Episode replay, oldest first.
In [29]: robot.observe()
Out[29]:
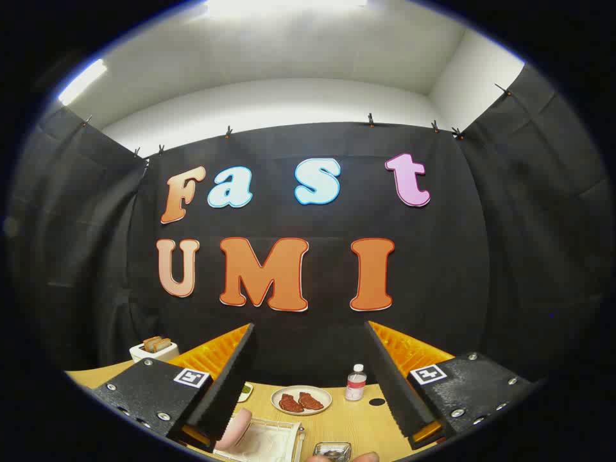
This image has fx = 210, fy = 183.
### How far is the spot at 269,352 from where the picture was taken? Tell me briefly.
64.6 centimetres.

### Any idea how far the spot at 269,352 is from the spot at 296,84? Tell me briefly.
Approximately 182.2 centimetres.

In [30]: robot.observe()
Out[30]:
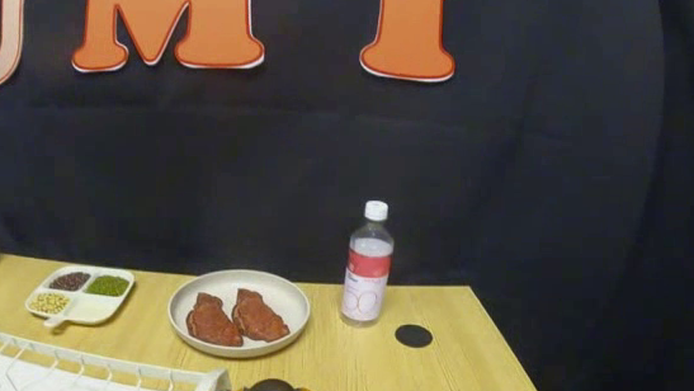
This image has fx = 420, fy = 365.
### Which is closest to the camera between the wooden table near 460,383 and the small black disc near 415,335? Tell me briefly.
The wooden table, by the look of it.

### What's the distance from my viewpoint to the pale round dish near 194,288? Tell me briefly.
It's 56.5 centimetres away.

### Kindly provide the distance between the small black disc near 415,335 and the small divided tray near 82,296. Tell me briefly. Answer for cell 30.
Close to 48.3 centimetres.

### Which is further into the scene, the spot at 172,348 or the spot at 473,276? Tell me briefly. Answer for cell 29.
The spot at 473,276 is further away.

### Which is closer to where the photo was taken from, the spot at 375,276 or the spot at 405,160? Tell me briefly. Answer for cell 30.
The spot at 375,276 is in front.

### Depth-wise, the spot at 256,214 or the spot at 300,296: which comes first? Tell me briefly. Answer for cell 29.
The spot at 300,296 is the nearer one.

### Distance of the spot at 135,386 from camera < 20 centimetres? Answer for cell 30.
no

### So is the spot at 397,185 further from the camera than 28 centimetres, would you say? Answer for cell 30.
yes

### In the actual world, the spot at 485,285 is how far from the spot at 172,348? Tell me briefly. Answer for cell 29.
Close to 125.4 centimetres.

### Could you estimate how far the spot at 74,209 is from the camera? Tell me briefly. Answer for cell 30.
It's 66.2 centimetres away.

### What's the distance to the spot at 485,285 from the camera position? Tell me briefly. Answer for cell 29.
About 59.9 centimetres from the camera.

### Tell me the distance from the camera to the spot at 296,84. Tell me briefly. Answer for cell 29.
Depth: 116.8 centimetres.

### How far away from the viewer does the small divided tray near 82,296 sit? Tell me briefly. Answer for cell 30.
It's about 49.5 centimetres away.

